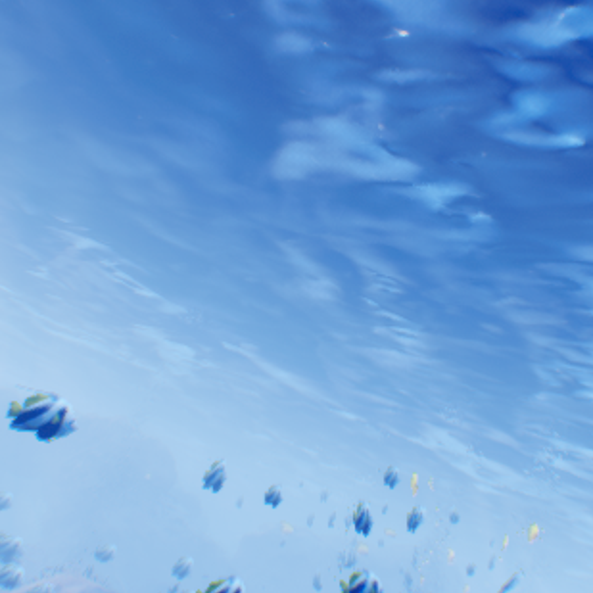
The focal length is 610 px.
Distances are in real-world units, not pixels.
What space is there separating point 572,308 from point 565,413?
24.2ft

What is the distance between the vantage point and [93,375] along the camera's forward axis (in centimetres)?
4882

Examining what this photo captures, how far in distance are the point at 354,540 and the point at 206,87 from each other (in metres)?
24.2

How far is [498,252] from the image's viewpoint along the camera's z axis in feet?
43.0

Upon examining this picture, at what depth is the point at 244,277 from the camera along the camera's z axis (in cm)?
1993

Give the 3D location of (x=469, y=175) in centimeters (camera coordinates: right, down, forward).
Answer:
(328, -231, 1117)

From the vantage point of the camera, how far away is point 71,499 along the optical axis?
37192 millimetres

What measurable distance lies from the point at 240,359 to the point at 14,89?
55.2 feet

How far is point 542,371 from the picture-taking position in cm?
1777

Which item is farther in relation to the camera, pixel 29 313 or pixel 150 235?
pixel 29 313

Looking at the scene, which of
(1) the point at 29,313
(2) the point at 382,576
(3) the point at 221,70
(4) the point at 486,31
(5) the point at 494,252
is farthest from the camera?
(2) the point at 382,576

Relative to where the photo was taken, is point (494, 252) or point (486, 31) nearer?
point (486, 31)

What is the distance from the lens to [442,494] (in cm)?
3996

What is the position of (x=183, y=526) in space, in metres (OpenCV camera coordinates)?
(-6.43, 13.20, 38.38)

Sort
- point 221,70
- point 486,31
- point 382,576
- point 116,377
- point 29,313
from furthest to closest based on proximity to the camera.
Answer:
point 116,377, point 382,576, point 29,313, point 221,70, point 486,31

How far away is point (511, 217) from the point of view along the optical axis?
11.8m

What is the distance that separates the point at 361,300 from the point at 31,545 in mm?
23447

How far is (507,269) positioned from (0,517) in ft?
138

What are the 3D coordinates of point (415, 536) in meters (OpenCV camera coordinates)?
(12.48, 24.16, 65.21)

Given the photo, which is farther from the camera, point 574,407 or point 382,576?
point 382,576

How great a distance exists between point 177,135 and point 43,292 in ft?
67.3

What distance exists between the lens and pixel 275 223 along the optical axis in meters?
15.9

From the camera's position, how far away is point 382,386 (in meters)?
24.7
